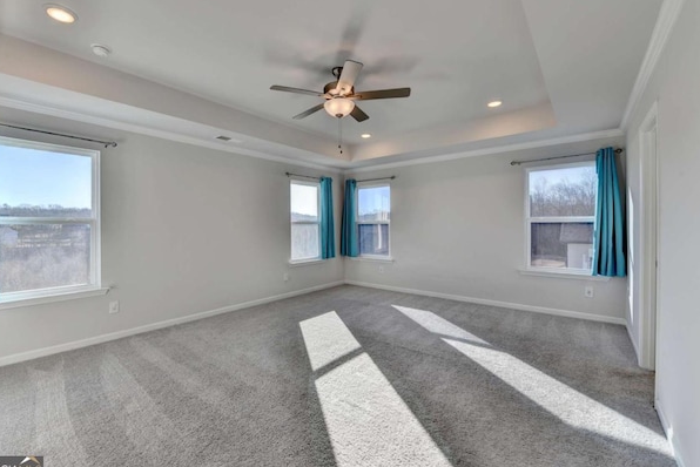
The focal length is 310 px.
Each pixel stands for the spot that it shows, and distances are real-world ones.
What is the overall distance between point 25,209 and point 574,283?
6350mm

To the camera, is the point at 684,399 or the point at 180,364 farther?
the point at 180,364

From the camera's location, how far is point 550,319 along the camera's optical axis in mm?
4148

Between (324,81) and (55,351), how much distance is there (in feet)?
12.6

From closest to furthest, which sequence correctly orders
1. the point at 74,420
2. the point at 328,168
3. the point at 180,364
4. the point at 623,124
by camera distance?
the point at 74,420, the point at 180,364, the point at 623,124, the point at 328,168

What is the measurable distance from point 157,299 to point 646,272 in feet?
16.7

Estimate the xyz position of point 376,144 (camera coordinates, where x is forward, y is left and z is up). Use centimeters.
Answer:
(540, -45, 154)

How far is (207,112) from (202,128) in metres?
0.23

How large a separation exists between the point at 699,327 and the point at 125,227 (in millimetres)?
4677

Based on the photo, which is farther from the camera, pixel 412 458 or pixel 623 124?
pixel 623 124

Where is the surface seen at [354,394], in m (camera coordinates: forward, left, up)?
(2.37, -0.03, -1.22)

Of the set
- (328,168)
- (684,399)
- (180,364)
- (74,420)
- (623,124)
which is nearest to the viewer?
(684,399)

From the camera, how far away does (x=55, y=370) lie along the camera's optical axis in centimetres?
272

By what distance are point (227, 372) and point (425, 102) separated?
3.56 m

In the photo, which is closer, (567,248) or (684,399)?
(684,399)

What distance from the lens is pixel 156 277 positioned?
383 centimetres

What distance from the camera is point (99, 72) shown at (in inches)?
108

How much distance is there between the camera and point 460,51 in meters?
2.61

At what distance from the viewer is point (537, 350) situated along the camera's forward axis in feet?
10.4

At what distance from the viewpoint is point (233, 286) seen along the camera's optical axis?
4.66 meters

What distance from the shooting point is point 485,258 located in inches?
194

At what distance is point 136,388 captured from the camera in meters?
2.42

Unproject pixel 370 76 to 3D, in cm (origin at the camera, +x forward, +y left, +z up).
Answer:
(301, -19, 152)
